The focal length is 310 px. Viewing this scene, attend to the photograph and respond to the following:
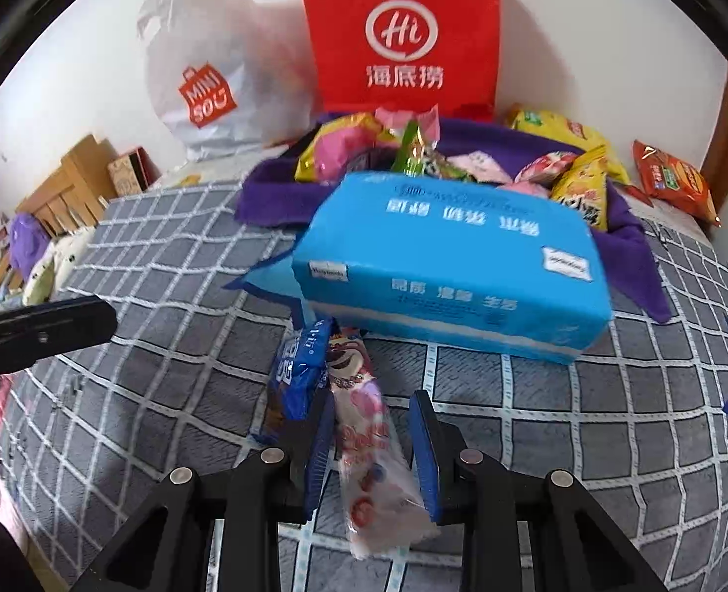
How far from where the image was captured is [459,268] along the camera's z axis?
12.4 cm

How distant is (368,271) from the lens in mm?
132

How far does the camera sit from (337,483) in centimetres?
11.7

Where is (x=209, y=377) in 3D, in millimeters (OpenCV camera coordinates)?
(-92, 47, 160)

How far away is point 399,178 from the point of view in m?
0.169

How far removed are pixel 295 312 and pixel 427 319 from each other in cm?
8.5

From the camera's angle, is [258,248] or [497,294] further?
[258,248]

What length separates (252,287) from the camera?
20.5cm

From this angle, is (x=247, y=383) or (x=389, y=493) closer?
(x=389, y=493)

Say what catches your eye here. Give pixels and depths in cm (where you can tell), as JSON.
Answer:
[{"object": "blue snack packet", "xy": [299, 375], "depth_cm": 12.2}, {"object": "pink-and-white snack packet", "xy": [371, 459]}, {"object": "blue tissue pack", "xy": [445, 261], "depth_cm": 12.7}, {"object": "purple cloth", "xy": [267, 197], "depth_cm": 22.6}]

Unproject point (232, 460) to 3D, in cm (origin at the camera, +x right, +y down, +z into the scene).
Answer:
(-6.7, 8.0, 12.6)

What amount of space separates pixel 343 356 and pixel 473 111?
34.1 cm

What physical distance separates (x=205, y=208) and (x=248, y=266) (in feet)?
0.410

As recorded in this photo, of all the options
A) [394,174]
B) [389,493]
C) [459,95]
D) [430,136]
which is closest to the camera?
[389,493]

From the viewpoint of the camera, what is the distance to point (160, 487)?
54mm

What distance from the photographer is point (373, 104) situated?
0.342 metres

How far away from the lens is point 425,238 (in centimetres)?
13.5

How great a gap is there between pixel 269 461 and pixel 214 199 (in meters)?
0.297
